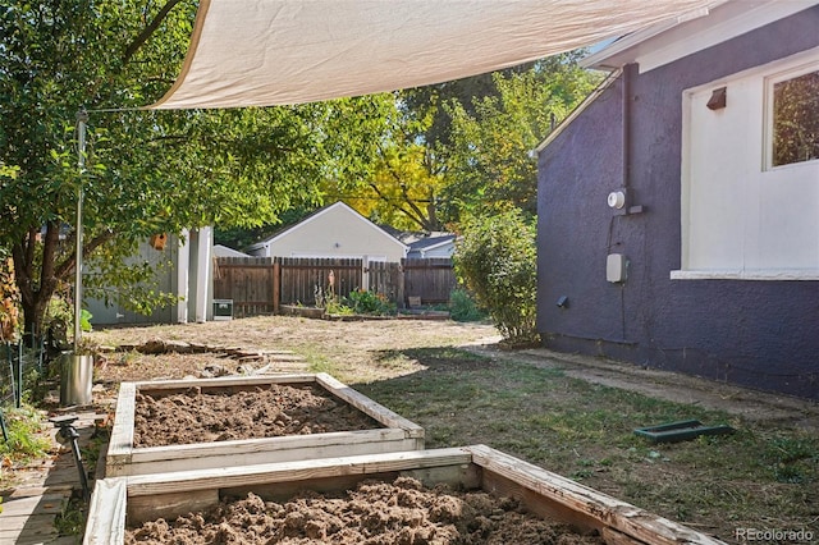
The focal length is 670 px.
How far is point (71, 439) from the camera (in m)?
2.98
